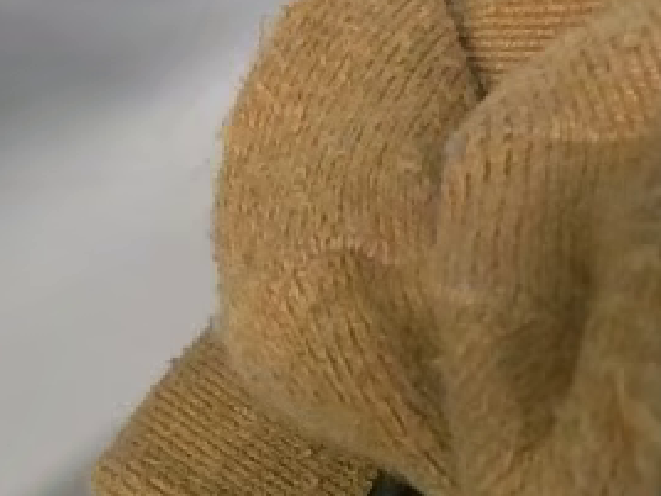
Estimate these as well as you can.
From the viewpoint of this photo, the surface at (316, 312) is 71 mm away.
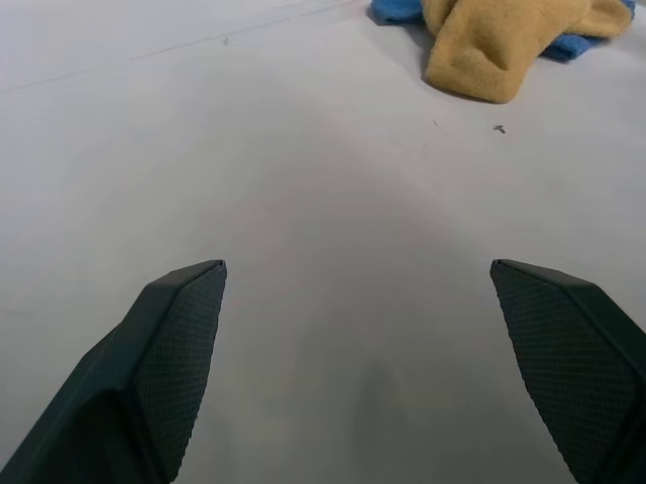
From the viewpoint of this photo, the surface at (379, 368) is 129 mm away.
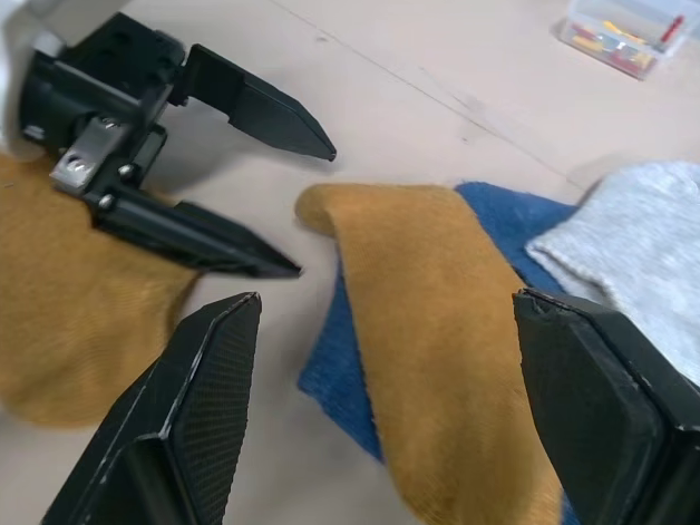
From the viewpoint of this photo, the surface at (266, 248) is 169 mm away.
